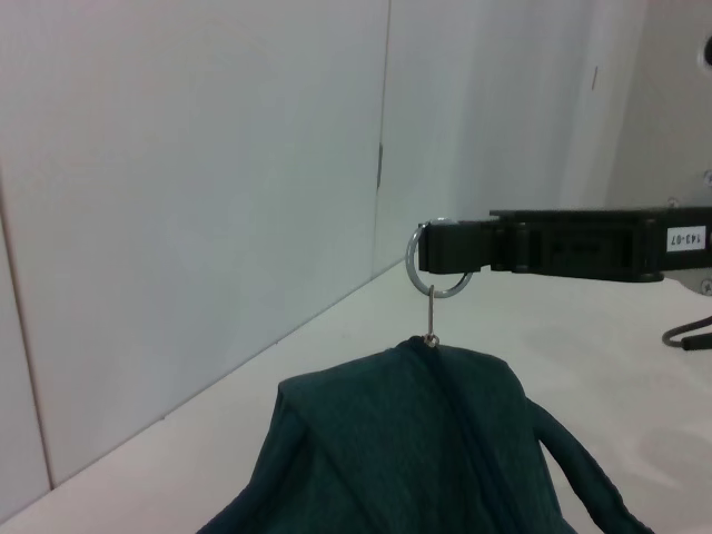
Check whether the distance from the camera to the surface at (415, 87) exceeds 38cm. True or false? true
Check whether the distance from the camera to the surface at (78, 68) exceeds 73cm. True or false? false
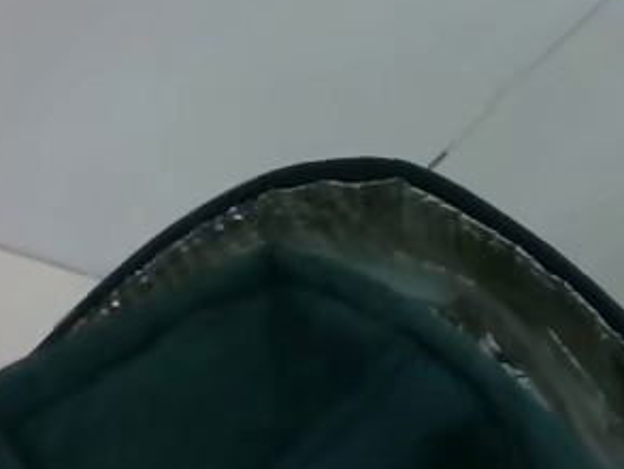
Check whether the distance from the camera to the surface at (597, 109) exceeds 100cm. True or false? false
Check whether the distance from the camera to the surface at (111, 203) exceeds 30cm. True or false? true
